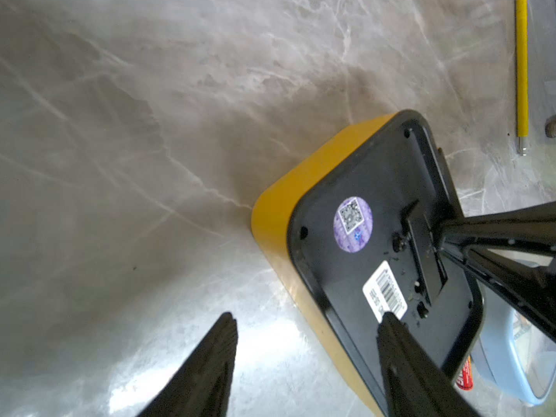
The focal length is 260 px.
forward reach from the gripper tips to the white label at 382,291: 29 mm
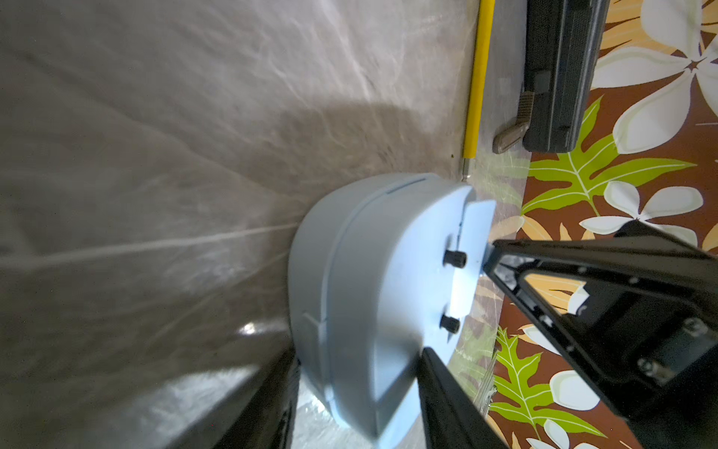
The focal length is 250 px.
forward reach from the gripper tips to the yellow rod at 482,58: 147 mm
